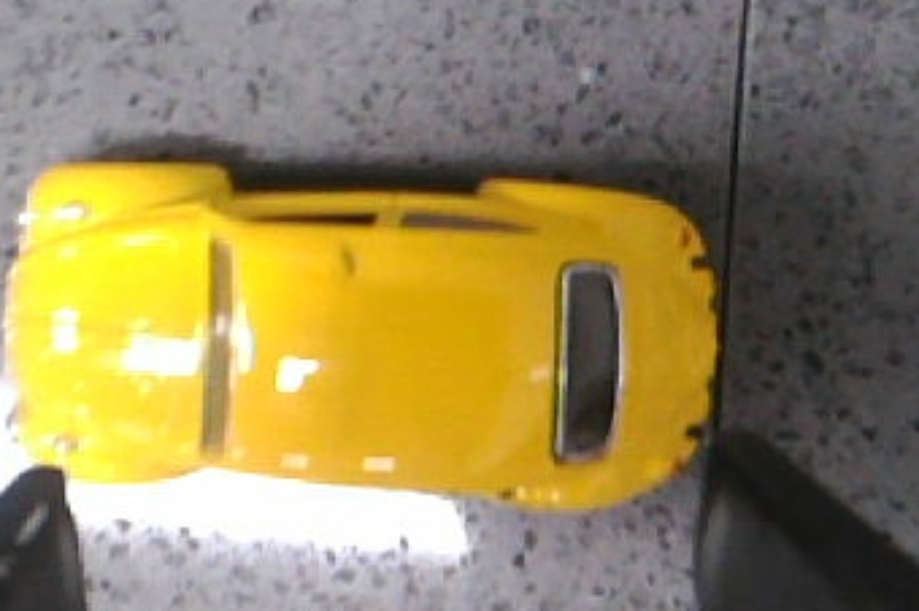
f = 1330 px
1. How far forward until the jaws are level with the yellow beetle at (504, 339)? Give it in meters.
0.059 meters.
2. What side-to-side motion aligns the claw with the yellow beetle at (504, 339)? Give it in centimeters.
Right 1.3 centimeters.
